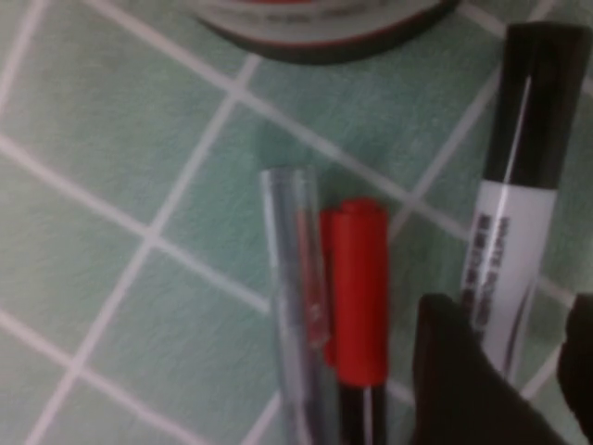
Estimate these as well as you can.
Depth order question: does pixel (574, 361) come after pixel (22, 311) going away from the camera? Return a boolean. false
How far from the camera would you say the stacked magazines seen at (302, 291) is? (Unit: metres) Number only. no stacked magazines visible
Give the depth of pixel (425, 56) relative to the camera. (Unit: metres) Number only. 0.119
